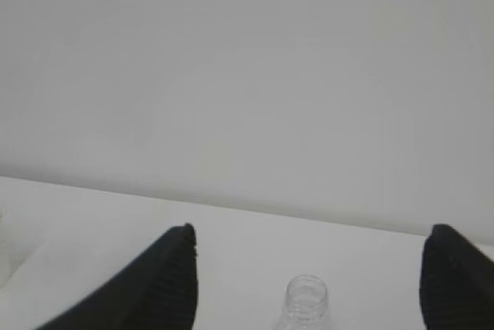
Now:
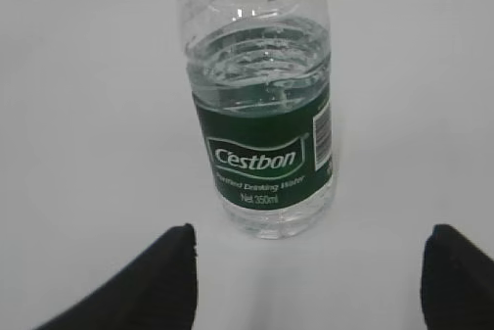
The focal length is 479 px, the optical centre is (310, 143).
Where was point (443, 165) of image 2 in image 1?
out of view
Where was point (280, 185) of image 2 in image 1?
out of view
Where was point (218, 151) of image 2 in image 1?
out of view
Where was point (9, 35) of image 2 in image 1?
[123, 238]
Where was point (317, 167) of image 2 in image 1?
out of view
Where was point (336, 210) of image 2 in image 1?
out of view
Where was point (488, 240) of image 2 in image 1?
out of view
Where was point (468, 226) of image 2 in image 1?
out of view
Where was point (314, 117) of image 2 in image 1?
out of view
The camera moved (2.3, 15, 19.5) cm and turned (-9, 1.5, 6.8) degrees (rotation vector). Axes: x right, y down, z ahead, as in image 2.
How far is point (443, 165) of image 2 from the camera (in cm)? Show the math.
In image 1: out of view, so can't triangulate
Depth ≈ 27.3 cm
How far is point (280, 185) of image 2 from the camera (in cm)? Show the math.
In image 1: out of view, so can't triangulate
Depth ≈ 21.1 cm
